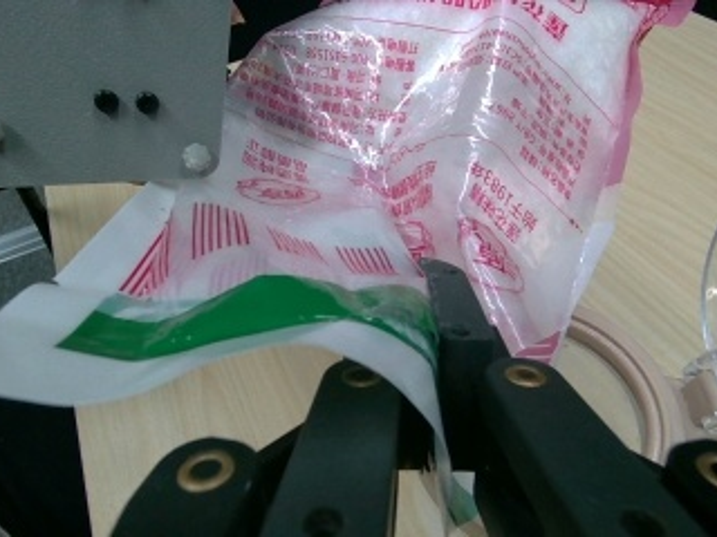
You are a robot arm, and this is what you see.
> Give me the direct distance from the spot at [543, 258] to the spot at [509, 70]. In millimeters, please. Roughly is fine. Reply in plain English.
Somewhere around 47mm.
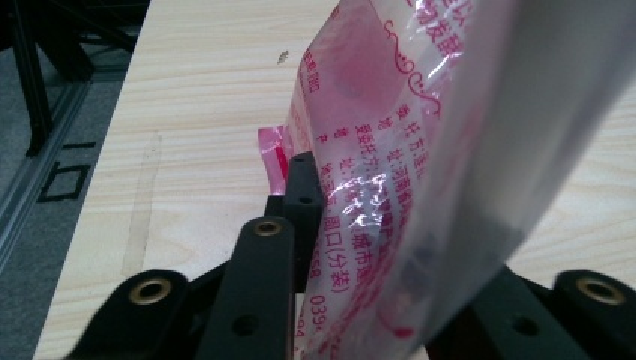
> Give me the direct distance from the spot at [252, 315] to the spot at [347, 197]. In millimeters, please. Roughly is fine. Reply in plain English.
Somewhere around 42mm.
